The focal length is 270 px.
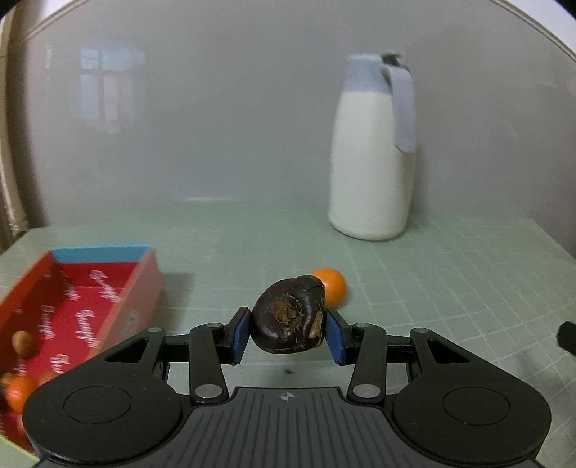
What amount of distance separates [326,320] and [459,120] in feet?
1.66

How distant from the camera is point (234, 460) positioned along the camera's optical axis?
3.8cm

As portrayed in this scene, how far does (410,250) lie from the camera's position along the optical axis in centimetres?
36.1

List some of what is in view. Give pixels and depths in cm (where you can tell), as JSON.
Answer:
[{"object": "orange fruit", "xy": [17, 394]}, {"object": "small orange", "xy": [329, 284]}, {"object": "red box", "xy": [75, 305], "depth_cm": 24.4}]

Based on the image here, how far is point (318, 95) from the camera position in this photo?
1.299 ft

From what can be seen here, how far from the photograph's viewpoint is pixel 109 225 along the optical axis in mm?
452

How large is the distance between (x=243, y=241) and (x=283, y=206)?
135 mm

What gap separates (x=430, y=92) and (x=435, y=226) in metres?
0.25

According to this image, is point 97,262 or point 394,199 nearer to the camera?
point 97,262

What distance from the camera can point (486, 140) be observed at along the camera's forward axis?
0.41m

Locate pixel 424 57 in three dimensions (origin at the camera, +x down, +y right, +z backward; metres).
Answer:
(-0.350, 0.249, -0.348)

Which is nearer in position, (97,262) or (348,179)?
(97,262)

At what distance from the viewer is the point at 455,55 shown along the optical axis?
0.34 meters

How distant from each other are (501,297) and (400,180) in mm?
210

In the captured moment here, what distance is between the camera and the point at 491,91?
36.2 cm

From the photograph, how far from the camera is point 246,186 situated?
474 mm

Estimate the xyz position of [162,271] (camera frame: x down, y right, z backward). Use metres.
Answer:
(0.029, -0.163, -0.322)

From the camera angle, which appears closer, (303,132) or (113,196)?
(303,132)
